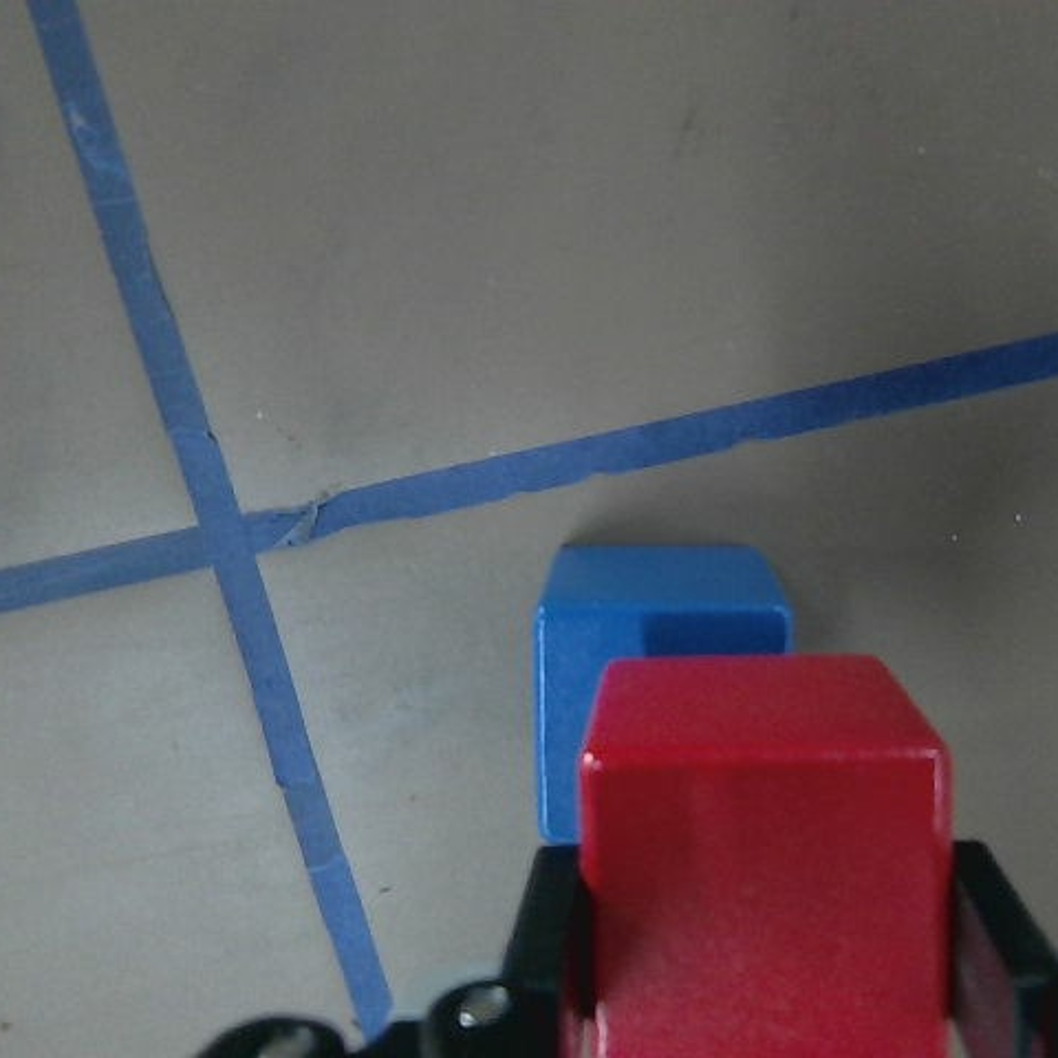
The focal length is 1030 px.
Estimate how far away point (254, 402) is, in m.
0.229
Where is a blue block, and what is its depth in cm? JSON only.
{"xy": [613, 605], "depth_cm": 19.4}
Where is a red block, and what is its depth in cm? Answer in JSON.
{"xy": [770, 847], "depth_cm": 14.2}
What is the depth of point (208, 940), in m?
0.256
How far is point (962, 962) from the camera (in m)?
0.141
